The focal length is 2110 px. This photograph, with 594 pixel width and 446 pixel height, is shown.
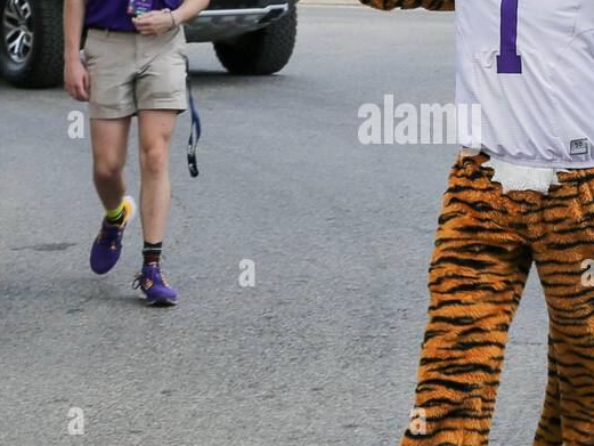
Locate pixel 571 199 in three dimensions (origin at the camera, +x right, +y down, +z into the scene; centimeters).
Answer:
(68, -6, 523)

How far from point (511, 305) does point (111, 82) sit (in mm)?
3597

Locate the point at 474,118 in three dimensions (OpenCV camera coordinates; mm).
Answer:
(449, -265, 5322)

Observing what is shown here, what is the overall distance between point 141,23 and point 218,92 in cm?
708

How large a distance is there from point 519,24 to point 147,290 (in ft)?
11.3

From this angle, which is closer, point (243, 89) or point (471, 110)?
point (471, 110)

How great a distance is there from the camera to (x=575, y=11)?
5.26 m

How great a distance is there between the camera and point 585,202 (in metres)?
5.24

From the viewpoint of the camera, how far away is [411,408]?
22.1 ft

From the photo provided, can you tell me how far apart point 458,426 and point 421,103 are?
9938mm

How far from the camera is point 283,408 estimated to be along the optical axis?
265 inches

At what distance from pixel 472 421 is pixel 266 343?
8.52 feet

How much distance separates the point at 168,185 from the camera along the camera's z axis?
8.58 metres

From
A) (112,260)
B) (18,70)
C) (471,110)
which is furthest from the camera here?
(18,70)

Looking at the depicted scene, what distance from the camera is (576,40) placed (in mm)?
5268

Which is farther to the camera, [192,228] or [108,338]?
[192,228]

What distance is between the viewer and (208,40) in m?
15.5

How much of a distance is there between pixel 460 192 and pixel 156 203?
3.39 meters

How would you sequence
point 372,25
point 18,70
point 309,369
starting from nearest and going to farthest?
point 309,369
point 18,70
point 372,25

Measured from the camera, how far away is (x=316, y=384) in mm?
7072

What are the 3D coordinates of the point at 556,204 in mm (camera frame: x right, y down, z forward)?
(646, -45, 5229)

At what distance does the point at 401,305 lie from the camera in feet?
27.5

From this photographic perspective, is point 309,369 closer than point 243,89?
Yes
